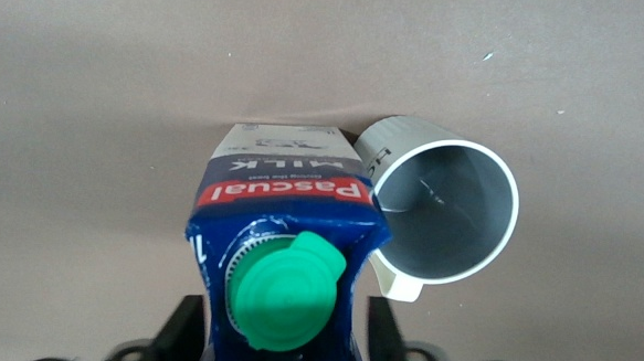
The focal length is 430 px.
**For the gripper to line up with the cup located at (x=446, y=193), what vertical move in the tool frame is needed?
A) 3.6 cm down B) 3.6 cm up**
B

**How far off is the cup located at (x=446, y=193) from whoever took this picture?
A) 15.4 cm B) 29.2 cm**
B

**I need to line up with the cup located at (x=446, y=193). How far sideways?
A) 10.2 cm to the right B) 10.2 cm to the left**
A

